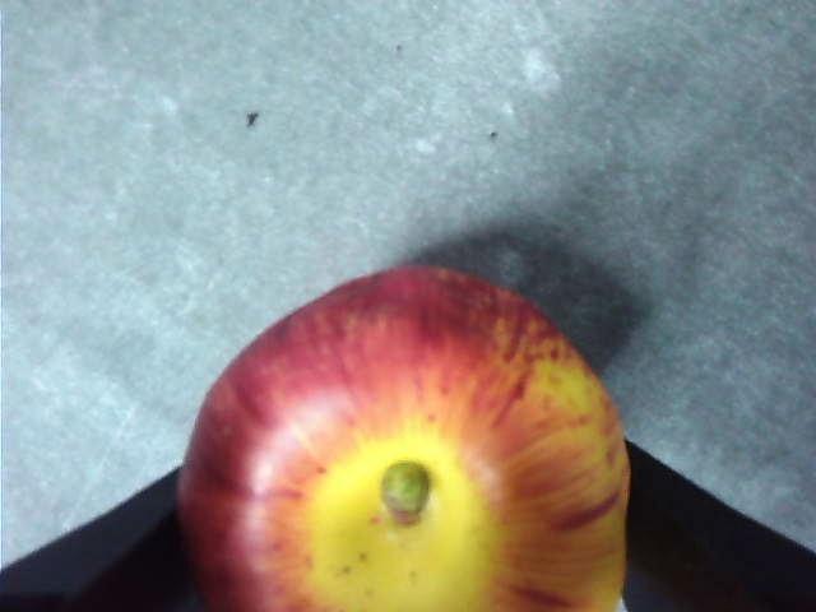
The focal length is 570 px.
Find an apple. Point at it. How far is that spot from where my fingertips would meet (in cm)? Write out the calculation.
Where the fingertips would meet: at (422, 442), depth ≈ 12.3 cm
Apple: at (408, 460), depth ≈ 7.5 cm
Ahead = object depth − fingertip depth = 7.5 − 12.3 = -4.8 cm
Right of the fingertips ≈ -0.2 cm
Down from the fingertips ≈ -0.9 cm
Distance = √(ahead² + right² + down²) = √((-4.8)² + (-0.2)² + (-0.9)²) = 4.9 cm
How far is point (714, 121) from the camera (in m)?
0.124
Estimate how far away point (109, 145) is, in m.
0.141
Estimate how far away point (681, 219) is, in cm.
12.6
